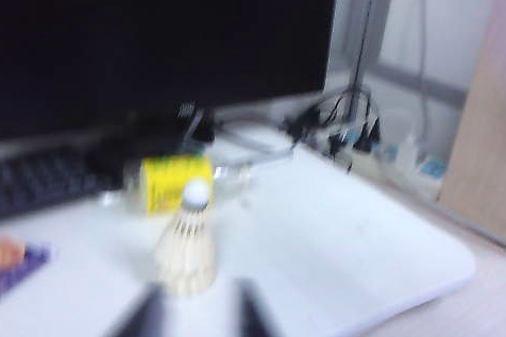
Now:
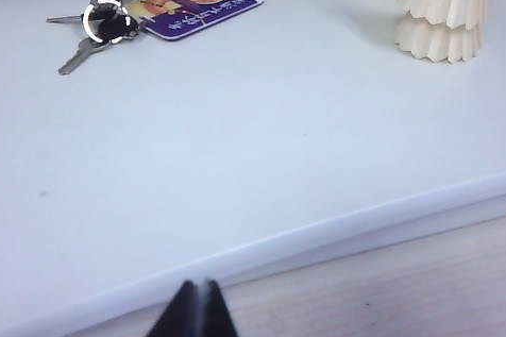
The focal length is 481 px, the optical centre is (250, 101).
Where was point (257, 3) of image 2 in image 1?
[53, 255]
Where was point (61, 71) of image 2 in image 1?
out of view
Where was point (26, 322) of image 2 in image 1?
out of view
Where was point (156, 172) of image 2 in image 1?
out of view
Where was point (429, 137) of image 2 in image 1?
out of view
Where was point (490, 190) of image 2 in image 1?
out of view
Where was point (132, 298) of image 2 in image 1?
out of view
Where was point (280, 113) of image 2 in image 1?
out of view
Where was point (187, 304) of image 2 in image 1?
on the gripper
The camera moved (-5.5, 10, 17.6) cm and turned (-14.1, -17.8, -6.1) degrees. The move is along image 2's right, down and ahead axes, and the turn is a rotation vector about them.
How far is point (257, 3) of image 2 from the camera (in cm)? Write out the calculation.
Same point in image 1: (53, 255)
Lens distortion: small
With the camera's turn undone = (53, 255) rotated by (14.1, 17.8, 6.1) degrees = (210, 113)
Parallax in y = 113 - 3 = 110 px
Pixels from centre = 113 - 101 = 12 px
Depth = (focal length × move down - pixels from centre × move ahead) / parallax = (481 × 10 - 12 × 17.6) / 110 = (4810 - 211.2) / 110 = 4598.8 / 110 = 41.8 cm
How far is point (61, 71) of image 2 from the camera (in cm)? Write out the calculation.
Same point in image 1: out of view, so can't triangulate
Depth ≈ 31.7 cm
